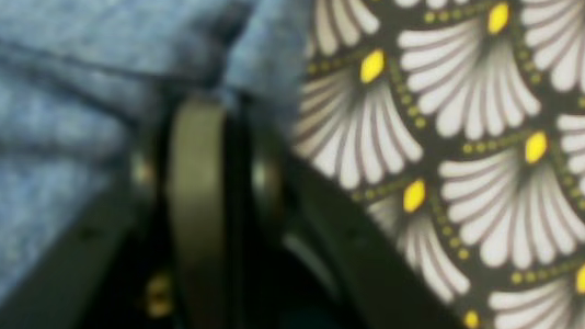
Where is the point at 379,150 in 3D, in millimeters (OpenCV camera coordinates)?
(17, -3, 121)

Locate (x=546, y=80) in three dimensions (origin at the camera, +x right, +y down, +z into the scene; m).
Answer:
(0.051, -0.017, 0.129)

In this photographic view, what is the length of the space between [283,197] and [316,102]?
0.110 ft

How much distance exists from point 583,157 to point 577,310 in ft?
0.101

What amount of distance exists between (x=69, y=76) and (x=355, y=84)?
2.15 inches

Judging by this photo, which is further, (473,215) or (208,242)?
(473,215)

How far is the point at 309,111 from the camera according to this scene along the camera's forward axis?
119mm

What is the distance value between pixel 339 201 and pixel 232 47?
1.57 inches

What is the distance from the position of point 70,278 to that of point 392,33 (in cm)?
8.1

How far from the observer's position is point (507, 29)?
129 millimetres

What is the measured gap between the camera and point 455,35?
0.415 ft

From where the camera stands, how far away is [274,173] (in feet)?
0.304

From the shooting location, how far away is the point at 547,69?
0.423ft

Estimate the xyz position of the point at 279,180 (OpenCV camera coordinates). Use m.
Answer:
(-0.002, 0.003, 0.092)

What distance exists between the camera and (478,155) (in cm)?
12.4

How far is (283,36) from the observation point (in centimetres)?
11.4

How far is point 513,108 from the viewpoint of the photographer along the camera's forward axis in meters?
0.127

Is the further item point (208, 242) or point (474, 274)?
point (474, 274)

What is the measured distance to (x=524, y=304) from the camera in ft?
0.400
